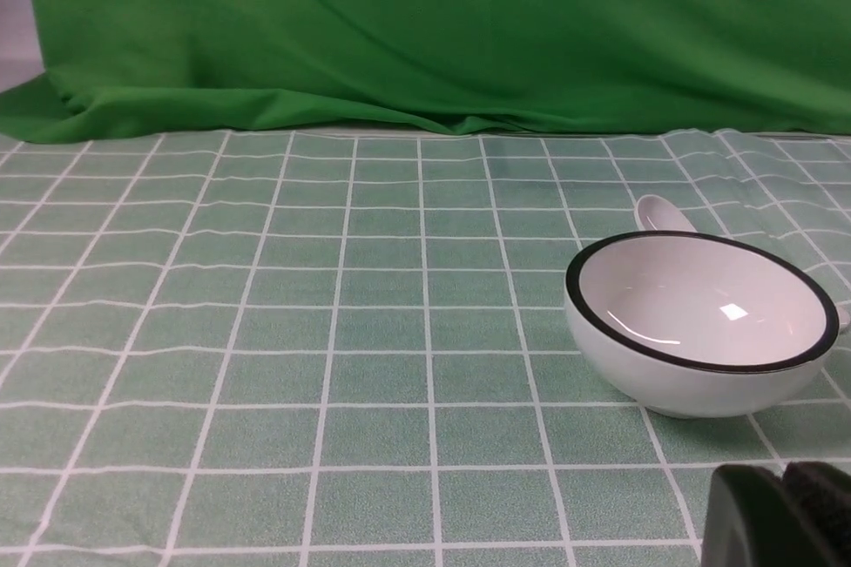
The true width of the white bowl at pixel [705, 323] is 11.0cm.
